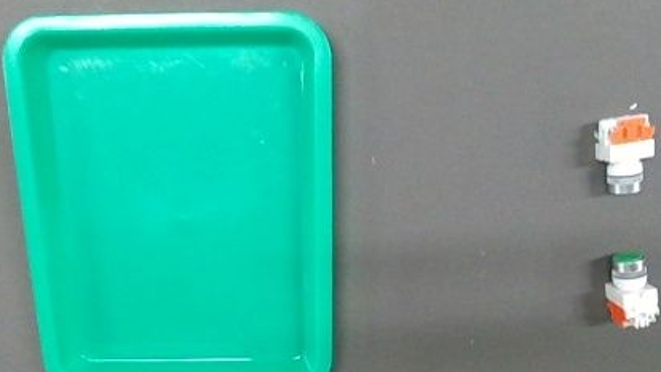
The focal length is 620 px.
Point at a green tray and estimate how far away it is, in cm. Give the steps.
Location: (184, 198)
Edge pixels: (22, 208), (335, 203)
Size in pixels = √((335 − 22)² + (208 − 203)²) = 313 px
Real size ≈ 26.5 cm
Distance from the camera = focal length × real size / size in pixels = 620 × 26.5 / 313 = 52.5 cm
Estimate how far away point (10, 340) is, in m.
0.588
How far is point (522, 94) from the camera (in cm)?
52.5
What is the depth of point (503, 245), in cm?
56.2
